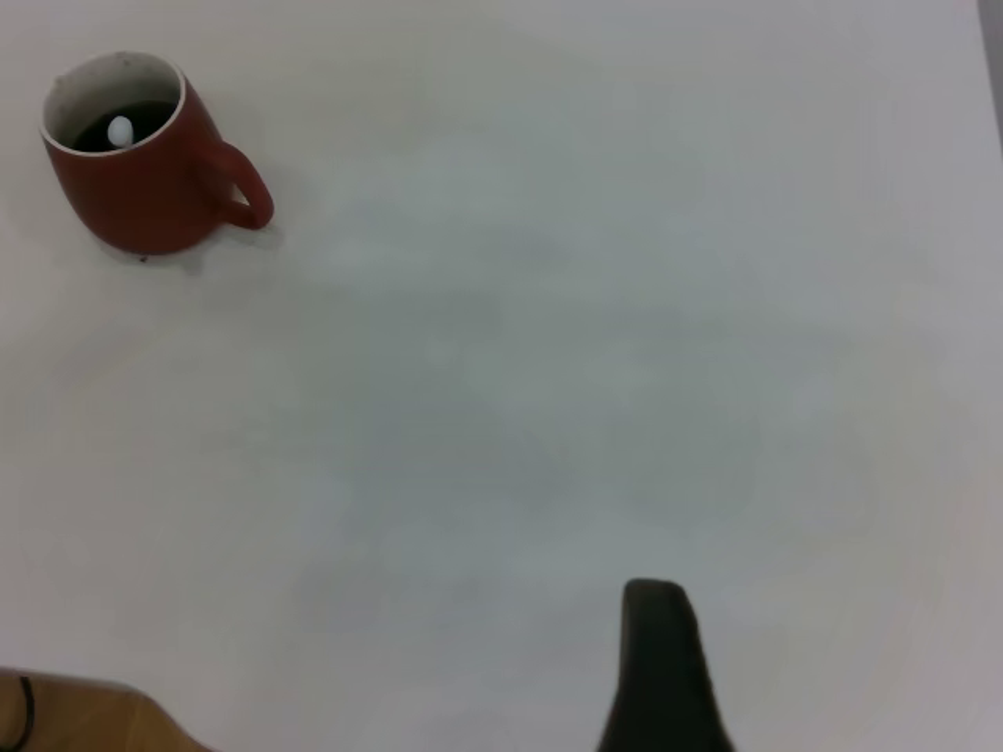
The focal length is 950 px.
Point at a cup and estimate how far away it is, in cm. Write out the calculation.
Position in the image: (143, 174)
Edges: (77, 216), (208, 116)
Size in the image = sqrt((208 - 77)^2 + (216 - 116)^2) = 165 px
Actual size ≈ 9.8 cm
Distance from the camera = focal length * actual size / size in the image = 950 * 9.8 / 165 = 56.4 cm
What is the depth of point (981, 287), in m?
0.555
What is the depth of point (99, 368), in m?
0.537
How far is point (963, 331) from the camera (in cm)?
54.1
